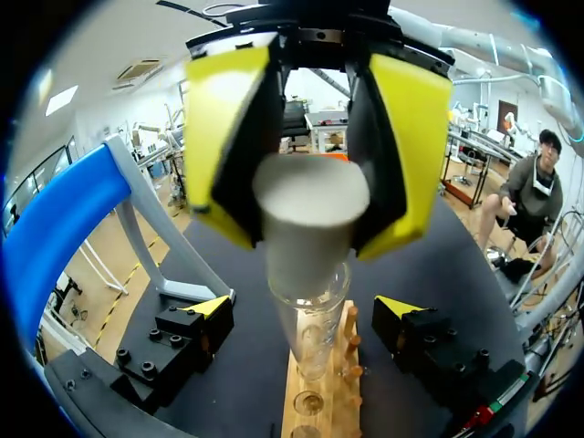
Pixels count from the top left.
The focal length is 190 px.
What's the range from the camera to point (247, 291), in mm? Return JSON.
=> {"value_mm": 284}
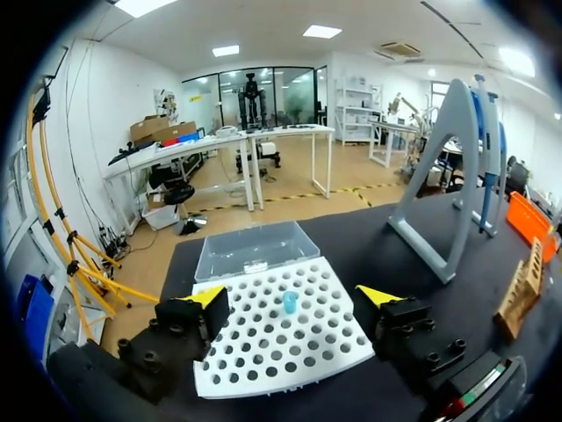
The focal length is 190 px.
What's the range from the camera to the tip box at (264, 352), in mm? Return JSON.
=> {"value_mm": 101}
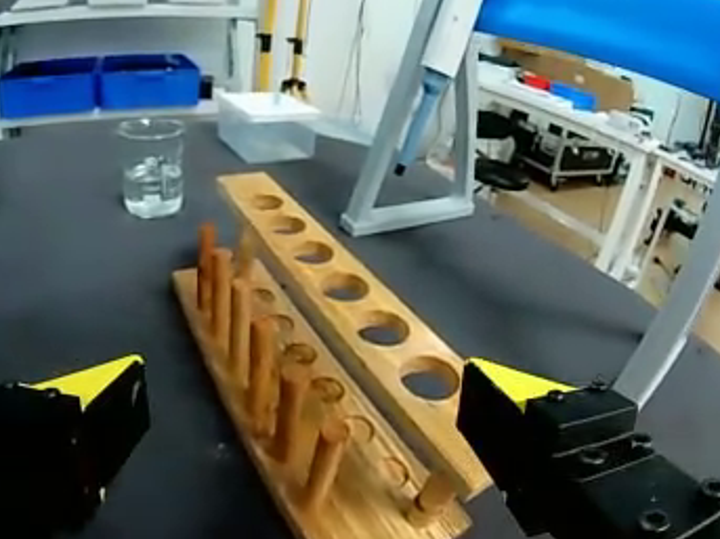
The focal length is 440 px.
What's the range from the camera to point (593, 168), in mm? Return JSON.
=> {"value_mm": 3242}
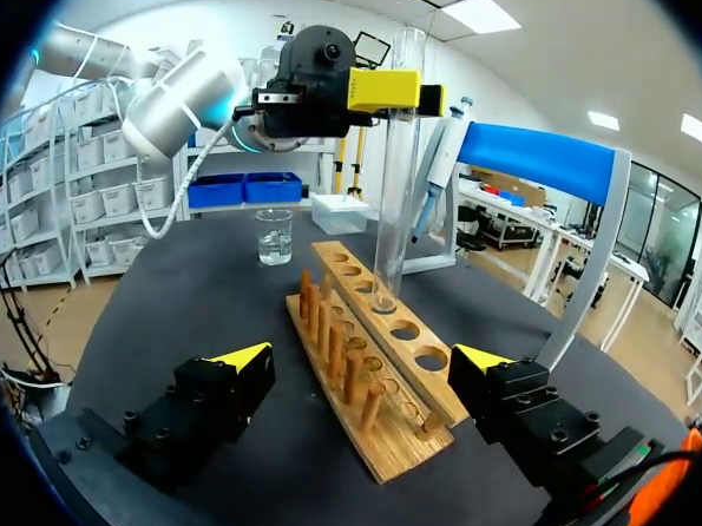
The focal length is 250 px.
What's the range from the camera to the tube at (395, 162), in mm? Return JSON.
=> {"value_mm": 141}
